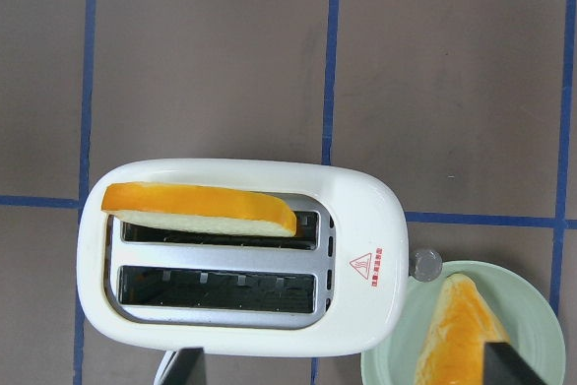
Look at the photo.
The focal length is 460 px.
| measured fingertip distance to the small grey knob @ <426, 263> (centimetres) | 18.0 |
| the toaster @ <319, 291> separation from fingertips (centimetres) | 14.3 |
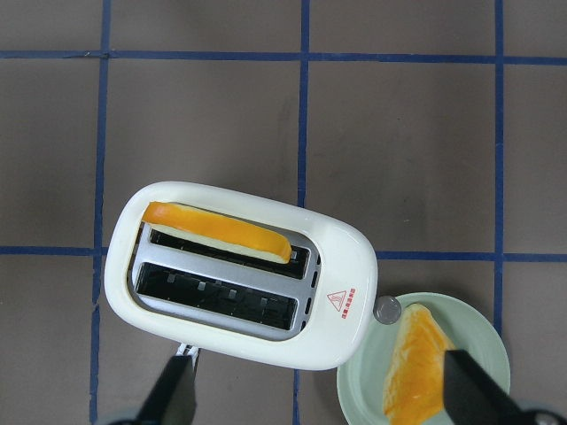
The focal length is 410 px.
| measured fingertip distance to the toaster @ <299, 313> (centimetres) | 17.4 |
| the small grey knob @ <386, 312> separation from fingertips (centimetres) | 20.6 |
